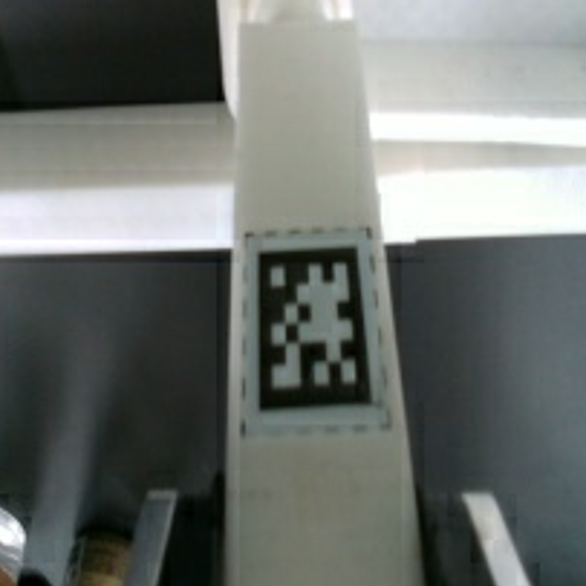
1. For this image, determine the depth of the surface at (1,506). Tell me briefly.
Maybe 14.7 inches.
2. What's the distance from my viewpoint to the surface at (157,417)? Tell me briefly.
12.1 inches.
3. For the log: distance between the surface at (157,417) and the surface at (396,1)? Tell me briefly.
Straight line: 8.5 inches.
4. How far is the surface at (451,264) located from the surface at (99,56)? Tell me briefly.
roughly 6.9 inches
